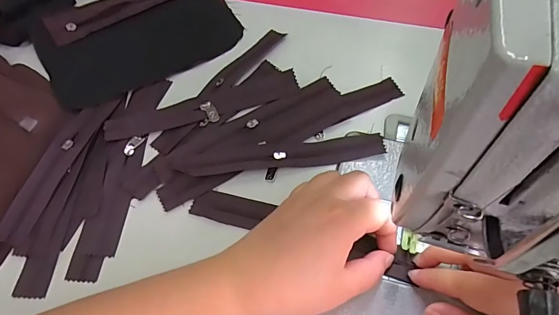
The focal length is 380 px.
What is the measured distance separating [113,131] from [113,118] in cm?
2.1

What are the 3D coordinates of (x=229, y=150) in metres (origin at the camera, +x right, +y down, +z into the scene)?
(-0.044, -0.006, 0.342)

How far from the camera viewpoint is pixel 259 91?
1.245ft

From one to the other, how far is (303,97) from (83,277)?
24.6 cm

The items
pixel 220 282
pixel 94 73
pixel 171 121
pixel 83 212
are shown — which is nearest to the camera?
pixel 220 282

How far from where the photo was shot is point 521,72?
3.94 inches

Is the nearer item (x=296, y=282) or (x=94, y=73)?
(x=296, y=282)

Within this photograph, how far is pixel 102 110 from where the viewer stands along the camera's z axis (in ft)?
1.230

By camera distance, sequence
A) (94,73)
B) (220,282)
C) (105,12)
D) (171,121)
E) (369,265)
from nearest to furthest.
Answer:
(220,282), (369,265), (171,121), (94,73), (105,12)

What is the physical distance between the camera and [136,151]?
0.350m

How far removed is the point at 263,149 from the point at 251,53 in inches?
4.95

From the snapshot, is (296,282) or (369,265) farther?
(369,265)

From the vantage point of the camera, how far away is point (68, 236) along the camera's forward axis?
1.023 ft

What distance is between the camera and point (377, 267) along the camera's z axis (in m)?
0.271

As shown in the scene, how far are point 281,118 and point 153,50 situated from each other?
20.2cm

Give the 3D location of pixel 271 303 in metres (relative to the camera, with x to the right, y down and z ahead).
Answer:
(-0.005, 0.088, 0.230)

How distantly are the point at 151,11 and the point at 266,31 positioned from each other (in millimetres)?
149

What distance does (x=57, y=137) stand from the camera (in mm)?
341

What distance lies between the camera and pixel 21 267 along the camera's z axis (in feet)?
0.987

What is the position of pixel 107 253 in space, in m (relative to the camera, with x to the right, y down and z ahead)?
(-0.137, 0.076, 0.305)

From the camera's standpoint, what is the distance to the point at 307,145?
0.347 metres

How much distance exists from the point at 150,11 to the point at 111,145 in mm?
201

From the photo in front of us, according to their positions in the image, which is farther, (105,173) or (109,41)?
(109,41)
